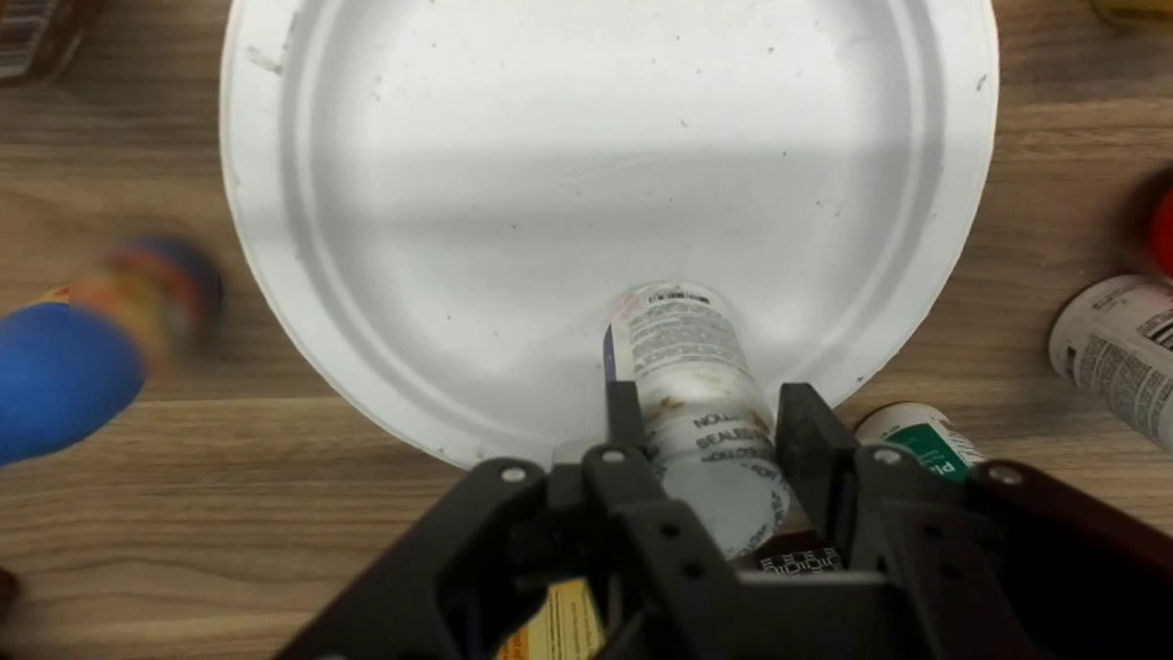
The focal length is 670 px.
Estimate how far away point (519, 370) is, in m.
0.236
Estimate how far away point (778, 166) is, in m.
0.213
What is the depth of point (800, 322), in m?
0.234
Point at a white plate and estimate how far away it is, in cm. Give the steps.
Location: (507, 157)
Edges: (239, 232), (967, 232)
Size in pixels = 967 - 239 = 728 px
Actual size: about 21.6 cm
Depth = focal length * actual size / size in pixels = 670 * 21.6 / 728 = 19.9 cm
